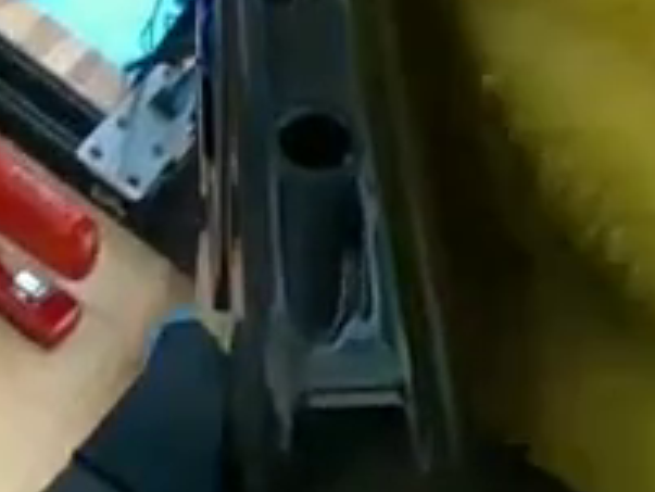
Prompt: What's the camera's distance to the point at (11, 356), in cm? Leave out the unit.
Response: 55.1

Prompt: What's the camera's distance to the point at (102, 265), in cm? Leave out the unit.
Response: 66.8

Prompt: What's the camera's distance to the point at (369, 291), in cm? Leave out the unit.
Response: 7.5

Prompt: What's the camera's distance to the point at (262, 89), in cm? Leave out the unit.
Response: 8.2

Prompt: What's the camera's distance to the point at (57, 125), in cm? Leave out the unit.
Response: 71.5

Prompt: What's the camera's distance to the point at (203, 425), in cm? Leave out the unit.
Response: 8.1

